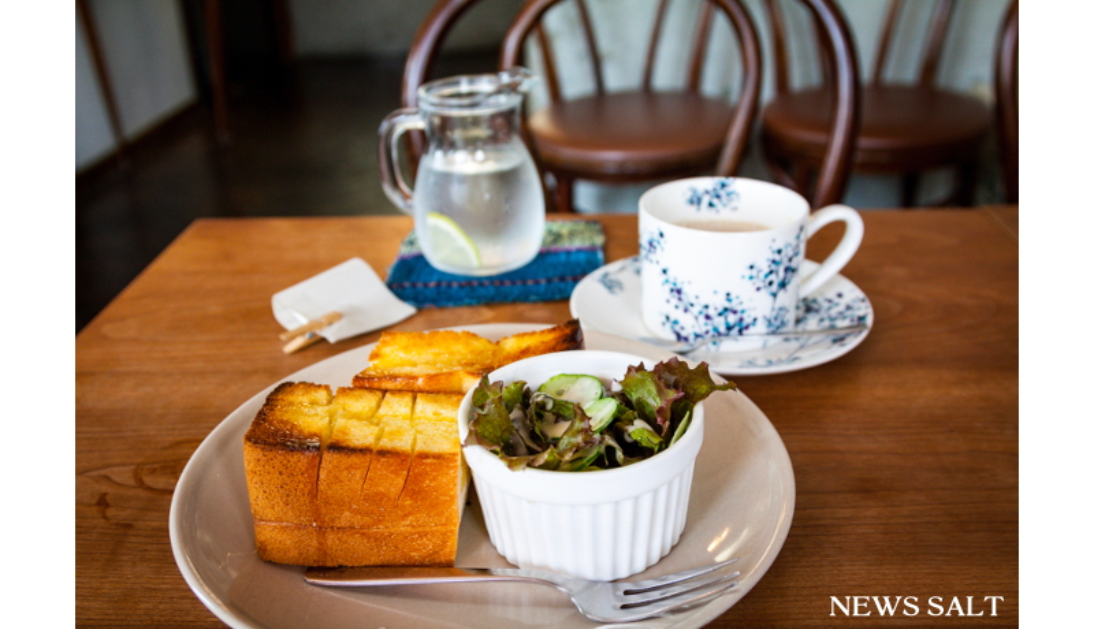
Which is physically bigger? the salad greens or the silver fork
the silver fork
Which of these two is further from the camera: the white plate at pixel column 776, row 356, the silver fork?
the white plate
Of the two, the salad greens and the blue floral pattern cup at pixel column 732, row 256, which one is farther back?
the blue floral pattern cup
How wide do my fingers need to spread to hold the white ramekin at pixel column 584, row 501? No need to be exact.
3 inches
